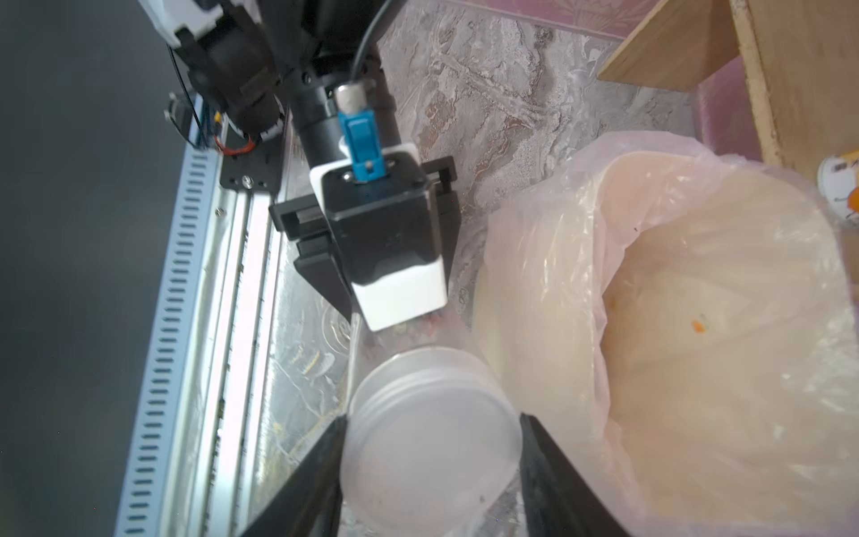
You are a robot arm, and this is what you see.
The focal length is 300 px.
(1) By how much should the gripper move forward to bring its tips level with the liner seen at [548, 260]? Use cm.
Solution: About 11.3 cm
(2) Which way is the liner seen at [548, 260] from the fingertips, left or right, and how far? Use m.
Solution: Right by 0.075 m
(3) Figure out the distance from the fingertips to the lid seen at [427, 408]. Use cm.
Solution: About 2.2 cm
